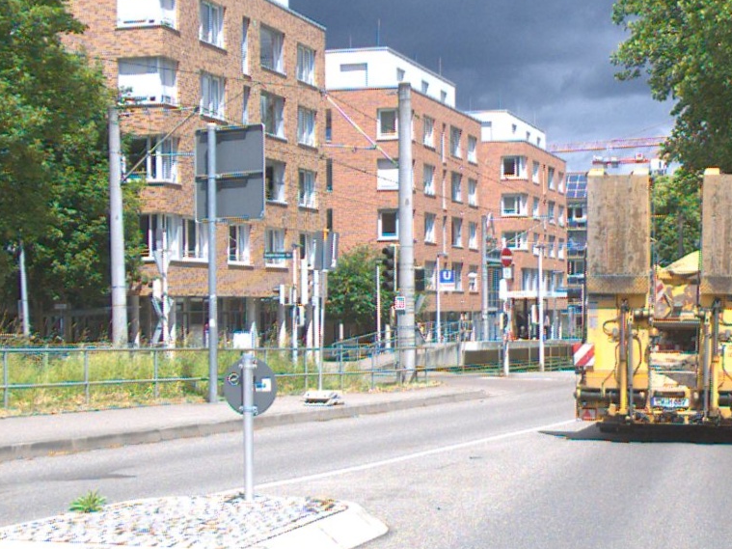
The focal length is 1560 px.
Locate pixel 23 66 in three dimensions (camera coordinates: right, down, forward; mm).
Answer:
(-8485, -4913, 39307)

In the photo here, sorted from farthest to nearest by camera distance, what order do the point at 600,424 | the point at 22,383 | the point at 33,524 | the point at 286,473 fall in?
the point at 22,383 → the point at 600,424 → the point at 286,473 → the point at 33,524

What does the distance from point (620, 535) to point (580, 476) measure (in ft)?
15.3

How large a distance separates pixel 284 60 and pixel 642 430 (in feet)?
162

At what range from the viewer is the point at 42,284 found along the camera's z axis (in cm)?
5526

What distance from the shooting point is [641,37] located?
166 ft

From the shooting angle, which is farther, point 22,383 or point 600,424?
point 22,383

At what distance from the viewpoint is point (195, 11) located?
61072 millimetres

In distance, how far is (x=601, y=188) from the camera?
2041cm

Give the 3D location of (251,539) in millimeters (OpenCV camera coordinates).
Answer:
(-721, 1595, 9837)

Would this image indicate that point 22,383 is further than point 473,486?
Yes

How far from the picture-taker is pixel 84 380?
83.0 feet

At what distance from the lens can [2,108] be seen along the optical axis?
3761cm

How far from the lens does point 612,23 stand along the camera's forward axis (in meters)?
55.4

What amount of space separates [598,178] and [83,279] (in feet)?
127

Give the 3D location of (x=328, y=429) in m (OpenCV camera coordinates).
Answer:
(-0.53, 2.14, 22.51)

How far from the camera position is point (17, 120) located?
129 feet

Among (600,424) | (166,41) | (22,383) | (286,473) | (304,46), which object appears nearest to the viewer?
(286,473)

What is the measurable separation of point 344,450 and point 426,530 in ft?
24.8

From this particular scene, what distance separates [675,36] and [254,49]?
73.5ft

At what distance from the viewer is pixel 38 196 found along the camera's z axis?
4261cm

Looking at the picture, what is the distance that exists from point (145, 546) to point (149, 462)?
7.84 meters

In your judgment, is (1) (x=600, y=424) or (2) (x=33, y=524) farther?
(1) (x=600, y=424)
